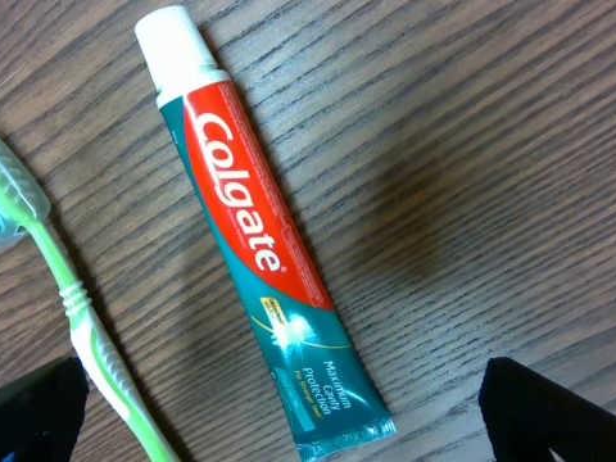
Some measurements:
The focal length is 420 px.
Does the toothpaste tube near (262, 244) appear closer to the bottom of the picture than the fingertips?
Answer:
no
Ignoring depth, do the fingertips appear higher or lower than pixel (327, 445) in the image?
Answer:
higher
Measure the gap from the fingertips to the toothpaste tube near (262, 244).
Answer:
approx. 38 millimetres
